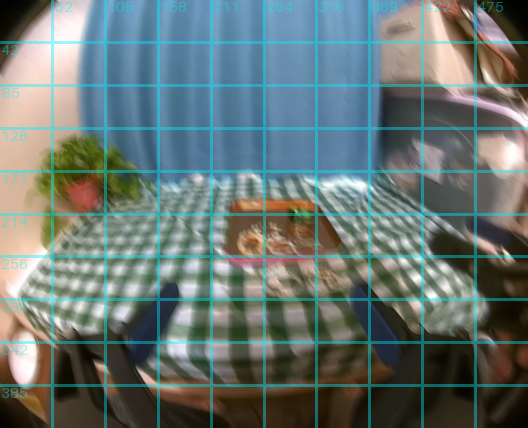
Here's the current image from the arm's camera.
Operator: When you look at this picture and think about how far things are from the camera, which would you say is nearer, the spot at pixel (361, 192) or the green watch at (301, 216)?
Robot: The green watch at (301, 216).
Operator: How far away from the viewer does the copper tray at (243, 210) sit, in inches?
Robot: ~22.5 in.
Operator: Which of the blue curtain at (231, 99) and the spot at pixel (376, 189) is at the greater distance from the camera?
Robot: The spot at pixel (376, 189).
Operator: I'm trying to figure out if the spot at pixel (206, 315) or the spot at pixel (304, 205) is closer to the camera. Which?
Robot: The spot at pixel (206, 315).
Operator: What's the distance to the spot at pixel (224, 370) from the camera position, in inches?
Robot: ~9.4 in.
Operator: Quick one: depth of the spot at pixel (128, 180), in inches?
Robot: ~25.3 in.
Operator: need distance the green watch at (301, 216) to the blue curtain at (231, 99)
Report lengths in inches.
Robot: ~19.4 in.
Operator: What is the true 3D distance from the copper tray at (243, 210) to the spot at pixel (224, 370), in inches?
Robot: ~16.4 in.
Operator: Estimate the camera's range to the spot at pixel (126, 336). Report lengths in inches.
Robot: ~2.2 in.
